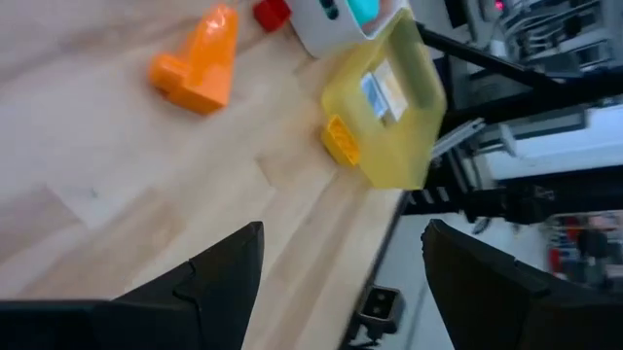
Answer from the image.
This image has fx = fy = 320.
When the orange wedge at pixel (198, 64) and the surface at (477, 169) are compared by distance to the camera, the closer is the orange wedge at pixel (198, 64).
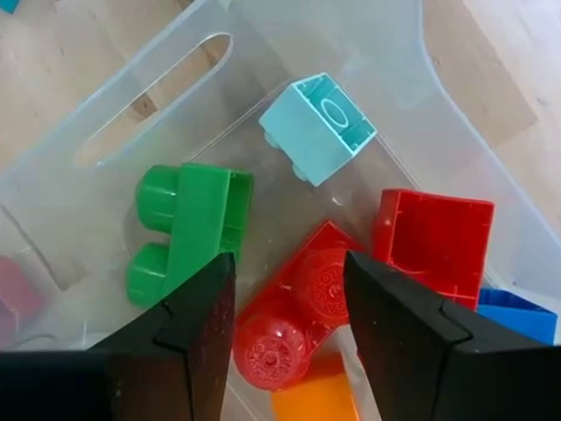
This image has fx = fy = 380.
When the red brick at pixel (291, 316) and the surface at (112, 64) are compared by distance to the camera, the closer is the red brick at pixel (291, 316).
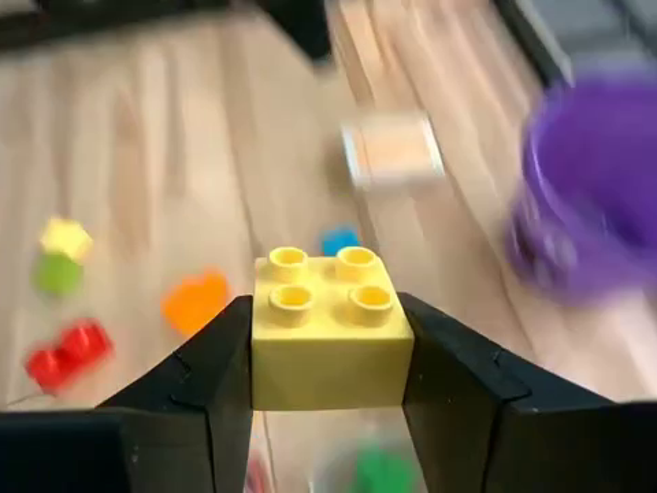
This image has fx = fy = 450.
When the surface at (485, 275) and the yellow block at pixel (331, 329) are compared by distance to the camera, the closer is the yellow block at pixel (331, 329).
